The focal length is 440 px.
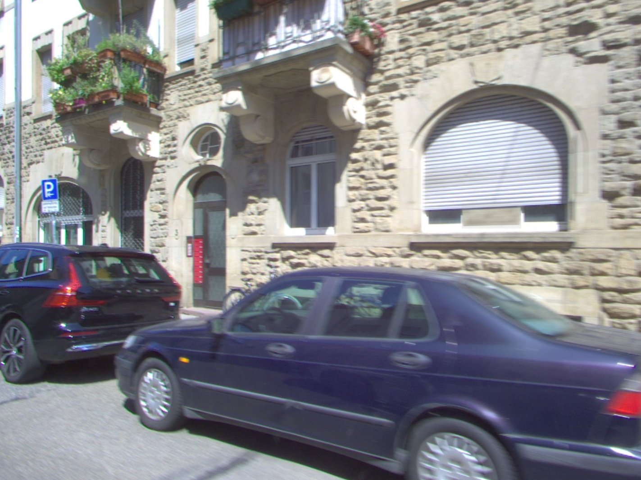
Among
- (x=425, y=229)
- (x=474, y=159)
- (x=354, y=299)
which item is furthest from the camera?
(x=425, y=229)

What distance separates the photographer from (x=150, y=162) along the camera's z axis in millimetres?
11058

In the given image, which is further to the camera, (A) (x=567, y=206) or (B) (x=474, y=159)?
(B) (x=474, y=159)

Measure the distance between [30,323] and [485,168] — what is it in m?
6.21

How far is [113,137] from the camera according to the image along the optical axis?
11964 mm

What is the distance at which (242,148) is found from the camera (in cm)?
929

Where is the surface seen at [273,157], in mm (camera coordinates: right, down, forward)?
(-901, -1553, 8806)

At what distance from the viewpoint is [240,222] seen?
366 inches

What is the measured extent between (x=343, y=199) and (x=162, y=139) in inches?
208

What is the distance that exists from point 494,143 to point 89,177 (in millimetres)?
10765

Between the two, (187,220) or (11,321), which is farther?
(187,220)

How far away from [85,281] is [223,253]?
4.76 m

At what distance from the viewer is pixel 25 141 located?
14832 mm

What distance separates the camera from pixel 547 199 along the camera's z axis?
6.10m

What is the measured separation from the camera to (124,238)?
477 inches

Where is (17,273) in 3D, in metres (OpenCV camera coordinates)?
(-3.81, 0.42, 5.90)

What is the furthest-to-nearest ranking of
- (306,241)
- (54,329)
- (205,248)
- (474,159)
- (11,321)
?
(205,248) > (306,241) > (474,159) > (11,321) > (54,329)

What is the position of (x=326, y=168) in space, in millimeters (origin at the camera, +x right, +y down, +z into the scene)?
(131, -1385, 9009)

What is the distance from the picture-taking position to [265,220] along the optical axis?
29.1 ft

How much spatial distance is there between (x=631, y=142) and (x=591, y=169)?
54 centimetres

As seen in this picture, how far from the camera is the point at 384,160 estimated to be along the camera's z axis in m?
7.34

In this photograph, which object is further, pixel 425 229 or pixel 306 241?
pixel 306 241

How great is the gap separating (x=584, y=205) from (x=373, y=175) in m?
3.23
